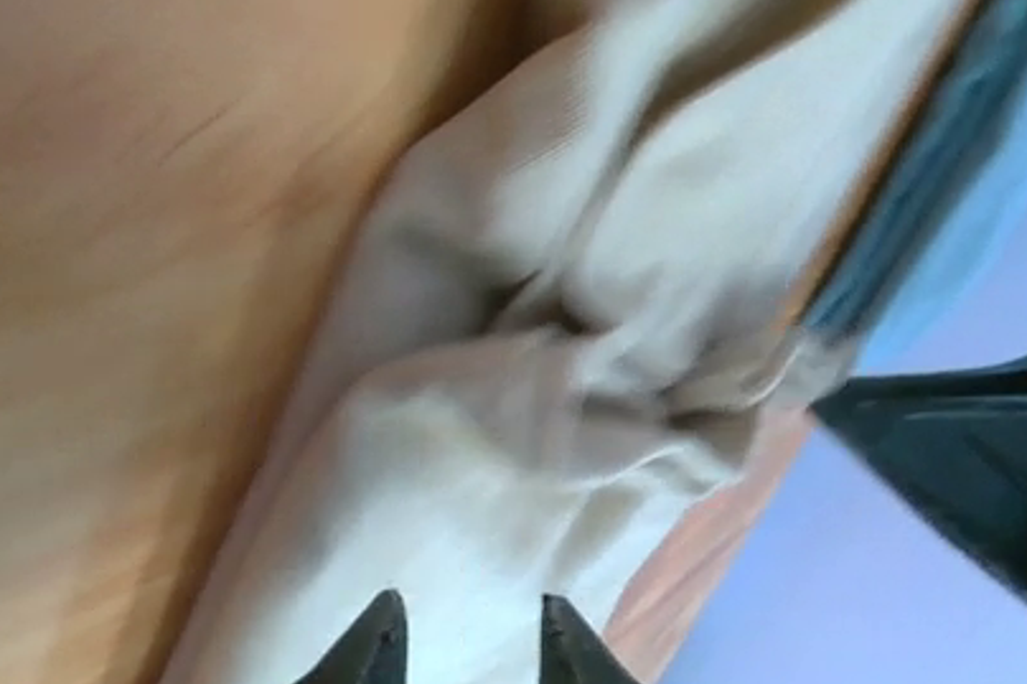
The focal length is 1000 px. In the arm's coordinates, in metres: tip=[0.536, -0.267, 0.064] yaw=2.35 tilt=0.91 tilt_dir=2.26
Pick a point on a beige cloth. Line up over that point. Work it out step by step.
Beige cloth: pixel (552, 352)
Where the gripper would land: (340, 521)
Error right in the image ≈ 0.043 m
Error up in the image ≈ 0.011 m
Image right, in the arm's axes = (cos(yaw), sin(yaw)) = (cos(2.35), sin(2.35)) = (-0.703, 0.711)
Image up, in the arm's axes = (-sin(yaw), cos(yaw)) = (-0.711, -0.703)
Move = error right × image right + error up × image up = 0.043 × (-0.703, 0.711) + 0.011 × (-0.711, -0.703) = (-0.038, 0.023) m
New position = tip + move = (0.536, -0.267) + (-0.038, 0.023) = (0.498, -0.244) m
Length of the move = √((-0.038)² + 0.023²) = 0.044 m
Lined up to begin with (within 0.02 m)? 0.044 ≥ 0.02, so no
